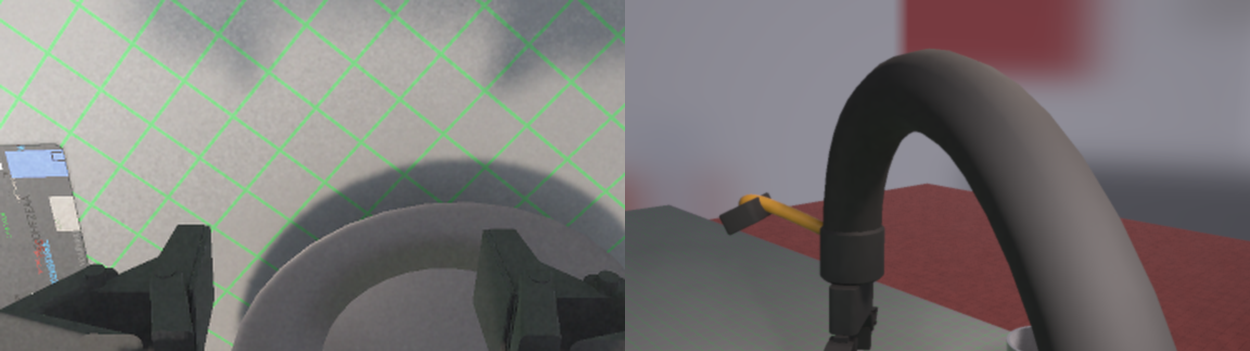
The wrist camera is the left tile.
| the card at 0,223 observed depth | 10 inches |
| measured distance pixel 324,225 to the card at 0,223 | 5 inches |
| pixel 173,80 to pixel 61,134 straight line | 2 inches |
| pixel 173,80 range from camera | 9 inches |
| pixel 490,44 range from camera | 9 inches |
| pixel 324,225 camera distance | 10 inches |
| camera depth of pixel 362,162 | 10 inches |
